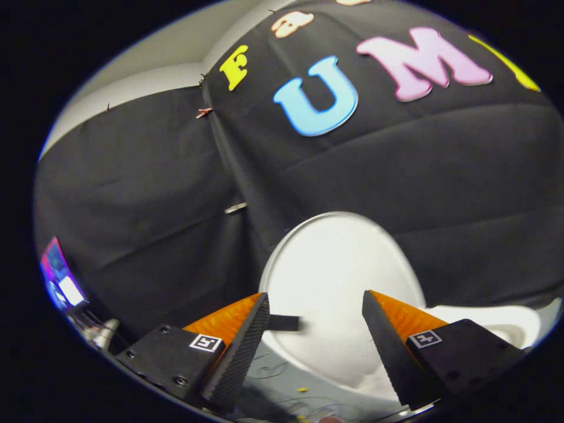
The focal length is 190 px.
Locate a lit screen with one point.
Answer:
(59, 277)

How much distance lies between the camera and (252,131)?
0.906 m

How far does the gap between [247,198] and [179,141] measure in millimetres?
569

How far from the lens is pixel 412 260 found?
559 mm

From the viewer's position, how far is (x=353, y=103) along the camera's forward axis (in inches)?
19.22

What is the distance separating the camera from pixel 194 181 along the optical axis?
93.0 centimetres

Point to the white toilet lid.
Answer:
(334, 276)

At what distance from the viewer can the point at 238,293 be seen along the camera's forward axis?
39.31 inches

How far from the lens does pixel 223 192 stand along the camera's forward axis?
102.2 cm

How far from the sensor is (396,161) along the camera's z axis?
479 millimetres

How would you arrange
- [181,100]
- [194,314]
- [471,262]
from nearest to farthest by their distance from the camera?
[471,262], [194,314], [181,100]

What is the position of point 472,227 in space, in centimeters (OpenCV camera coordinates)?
(54.5, 4.8, 35.1)

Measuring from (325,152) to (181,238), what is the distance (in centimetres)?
78.4

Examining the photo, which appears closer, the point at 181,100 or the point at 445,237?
the point at 445,237

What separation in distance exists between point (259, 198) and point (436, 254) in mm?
875

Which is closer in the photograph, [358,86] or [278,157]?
[358,86]

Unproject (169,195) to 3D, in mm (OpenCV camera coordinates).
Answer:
(-565, -96, 841)

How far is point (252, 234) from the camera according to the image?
1099 mm

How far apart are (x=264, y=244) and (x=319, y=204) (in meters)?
0.470
